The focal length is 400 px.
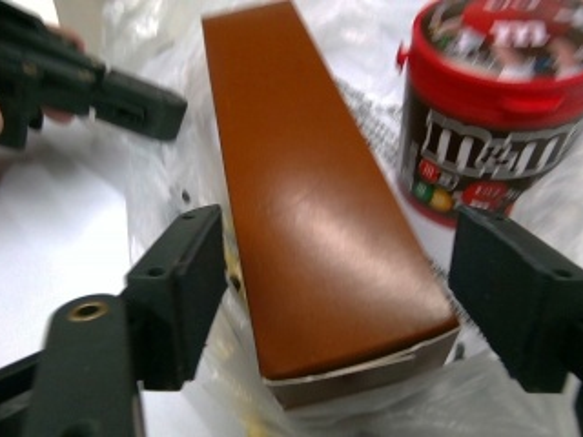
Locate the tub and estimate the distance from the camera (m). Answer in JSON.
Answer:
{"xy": [501, 101], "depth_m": 0.115}

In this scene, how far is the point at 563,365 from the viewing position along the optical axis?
0.228 ft

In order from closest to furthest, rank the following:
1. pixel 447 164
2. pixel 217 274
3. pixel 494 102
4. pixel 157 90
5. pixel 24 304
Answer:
pixel 217 274, pixel 494 102, pixel 447 164, pixel 24 304, pixel 157 90

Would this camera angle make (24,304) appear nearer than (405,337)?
No

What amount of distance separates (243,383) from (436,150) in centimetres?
10.9

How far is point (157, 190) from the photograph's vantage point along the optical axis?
0.666 ft

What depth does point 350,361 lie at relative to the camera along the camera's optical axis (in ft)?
0.318

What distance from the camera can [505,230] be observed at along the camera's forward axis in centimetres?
8.3

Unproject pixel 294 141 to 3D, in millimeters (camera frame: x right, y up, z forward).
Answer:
(1, 28, 141)

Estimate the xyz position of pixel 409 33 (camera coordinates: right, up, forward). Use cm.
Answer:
(7.8, 12.3, 25.9)

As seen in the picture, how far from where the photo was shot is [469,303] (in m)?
0.092

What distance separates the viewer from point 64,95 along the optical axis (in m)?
0.176

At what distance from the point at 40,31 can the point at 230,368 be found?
0.182 m

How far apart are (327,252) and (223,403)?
2.78 inches

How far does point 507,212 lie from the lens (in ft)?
0.501

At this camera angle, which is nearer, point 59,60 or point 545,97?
point 545,97

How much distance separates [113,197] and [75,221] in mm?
21

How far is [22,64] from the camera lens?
163mm
